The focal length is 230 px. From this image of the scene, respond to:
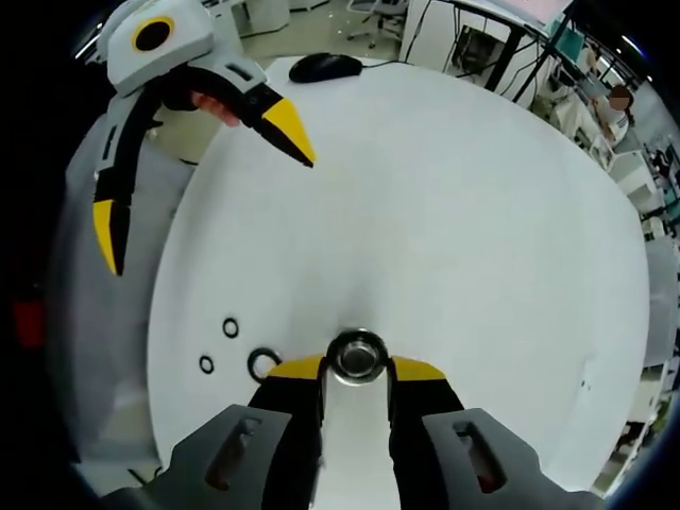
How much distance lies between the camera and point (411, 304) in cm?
18.3

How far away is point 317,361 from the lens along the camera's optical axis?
99 millimetres

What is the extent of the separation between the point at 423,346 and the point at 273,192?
0.200 metres

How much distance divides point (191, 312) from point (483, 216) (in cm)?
31.4

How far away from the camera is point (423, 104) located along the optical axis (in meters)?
0.242

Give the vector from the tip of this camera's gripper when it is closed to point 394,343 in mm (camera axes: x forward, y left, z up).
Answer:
(50, -34, -7)

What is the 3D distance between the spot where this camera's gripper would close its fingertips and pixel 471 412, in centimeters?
8.2

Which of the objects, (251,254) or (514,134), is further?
(514,134)

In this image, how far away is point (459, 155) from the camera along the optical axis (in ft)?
0.725

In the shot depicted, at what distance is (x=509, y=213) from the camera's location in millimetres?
205

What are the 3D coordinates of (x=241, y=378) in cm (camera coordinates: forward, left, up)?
(16.6, 9.6, -10.7)

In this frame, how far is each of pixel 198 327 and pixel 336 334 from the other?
13.6 centimetres

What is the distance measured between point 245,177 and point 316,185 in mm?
81

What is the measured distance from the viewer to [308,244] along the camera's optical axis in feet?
0.640

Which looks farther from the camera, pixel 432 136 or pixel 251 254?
pixel 432 136

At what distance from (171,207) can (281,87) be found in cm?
23.2

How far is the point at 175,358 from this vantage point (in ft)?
0.552

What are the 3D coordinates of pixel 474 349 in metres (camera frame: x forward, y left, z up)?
(0.173, -0.116, -0.082)

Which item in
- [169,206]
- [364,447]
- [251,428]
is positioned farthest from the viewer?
[169,206]

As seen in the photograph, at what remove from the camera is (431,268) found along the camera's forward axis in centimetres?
19.0

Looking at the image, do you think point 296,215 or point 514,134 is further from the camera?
point 514,134

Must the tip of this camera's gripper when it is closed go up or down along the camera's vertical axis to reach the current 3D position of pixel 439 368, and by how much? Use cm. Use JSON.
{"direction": "down", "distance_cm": 3.3}

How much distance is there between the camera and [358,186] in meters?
0.209

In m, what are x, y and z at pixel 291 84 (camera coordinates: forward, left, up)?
(0.256, 0.085, 0.265)

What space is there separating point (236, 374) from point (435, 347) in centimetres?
17.8

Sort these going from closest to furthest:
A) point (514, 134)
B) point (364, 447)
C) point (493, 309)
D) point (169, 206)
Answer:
point (364, 447) < point (493, 309) < point (169, 206) < point (514, 134)

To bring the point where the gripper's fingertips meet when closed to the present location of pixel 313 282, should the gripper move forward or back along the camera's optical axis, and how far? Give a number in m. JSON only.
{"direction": "forward", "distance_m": 0.062}
